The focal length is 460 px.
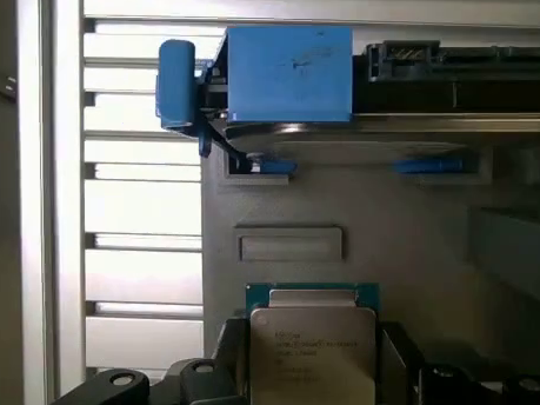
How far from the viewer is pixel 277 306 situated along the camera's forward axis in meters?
0.144

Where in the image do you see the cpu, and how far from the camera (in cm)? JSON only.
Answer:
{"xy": [312, 357], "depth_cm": 14.1}

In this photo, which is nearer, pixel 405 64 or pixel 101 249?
pixel 405 64

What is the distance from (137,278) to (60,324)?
0.175ft

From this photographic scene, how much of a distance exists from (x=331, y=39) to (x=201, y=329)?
206 millimetres

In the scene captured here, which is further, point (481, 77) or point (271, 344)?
point (271, 344)

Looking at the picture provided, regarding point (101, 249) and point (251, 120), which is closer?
point (251, 120)

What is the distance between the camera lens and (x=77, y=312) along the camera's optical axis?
10.48 inches

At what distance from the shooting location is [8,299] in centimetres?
110.8

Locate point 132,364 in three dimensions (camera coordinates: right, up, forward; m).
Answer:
(-0.080, -0.094, 0.268)

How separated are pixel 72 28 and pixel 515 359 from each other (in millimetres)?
304

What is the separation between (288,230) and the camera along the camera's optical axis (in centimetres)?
24.4

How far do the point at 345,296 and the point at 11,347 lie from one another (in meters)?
1.214

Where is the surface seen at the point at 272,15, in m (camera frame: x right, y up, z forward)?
(0.001, 0.102, 0.252)

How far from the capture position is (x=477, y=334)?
9.92 inches

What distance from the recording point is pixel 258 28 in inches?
3.78

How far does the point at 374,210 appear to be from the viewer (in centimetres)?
25.0

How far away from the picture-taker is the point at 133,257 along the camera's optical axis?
0.264m
